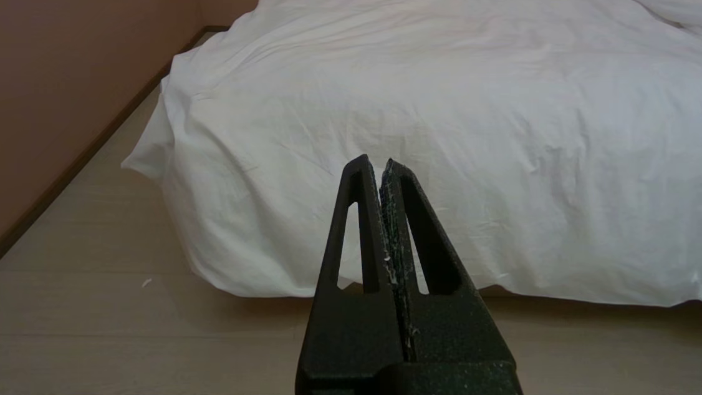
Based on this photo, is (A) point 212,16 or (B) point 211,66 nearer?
(B) point 211,66

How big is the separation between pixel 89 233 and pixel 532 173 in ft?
4.094

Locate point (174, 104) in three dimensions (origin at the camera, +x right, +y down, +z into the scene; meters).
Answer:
(-0.305, -0.161, 0.695)

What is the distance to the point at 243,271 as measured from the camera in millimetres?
732

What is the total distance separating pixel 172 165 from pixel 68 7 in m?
1.145

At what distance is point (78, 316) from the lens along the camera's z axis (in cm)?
101.3

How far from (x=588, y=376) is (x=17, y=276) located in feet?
4.831

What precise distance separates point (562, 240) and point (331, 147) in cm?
46.4

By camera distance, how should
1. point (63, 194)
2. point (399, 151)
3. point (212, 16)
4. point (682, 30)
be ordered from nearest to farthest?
point (399, 151) < point (682, 30) < point (63, 194) < point (212, 16)

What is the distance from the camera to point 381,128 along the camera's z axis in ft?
2.293

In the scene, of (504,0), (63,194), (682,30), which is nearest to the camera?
(682,30)

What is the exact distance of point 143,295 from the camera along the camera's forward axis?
3.492 ft

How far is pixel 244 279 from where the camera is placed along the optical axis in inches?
28.95

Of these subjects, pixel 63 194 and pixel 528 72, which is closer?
pixel 528 72

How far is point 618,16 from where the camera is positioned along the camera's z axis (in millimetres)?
1109

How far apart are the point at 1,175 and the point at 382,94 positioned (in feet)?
3.782

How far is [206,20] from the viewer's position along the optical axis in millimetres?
2713

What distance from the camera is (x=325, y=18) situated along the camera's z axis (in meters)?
0.978

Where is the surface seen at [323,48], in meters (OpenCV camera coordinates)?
(-0.055, -0.300, 0.808)

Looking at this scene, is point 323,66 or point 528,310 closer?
point 323,66

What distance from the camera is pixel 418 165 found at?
703mm

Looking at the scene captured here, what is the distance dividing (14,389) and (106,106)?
3.716 feet

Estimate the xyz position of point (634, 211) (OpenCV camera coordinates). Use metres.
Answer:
(0.514, 0.026, 0.729)
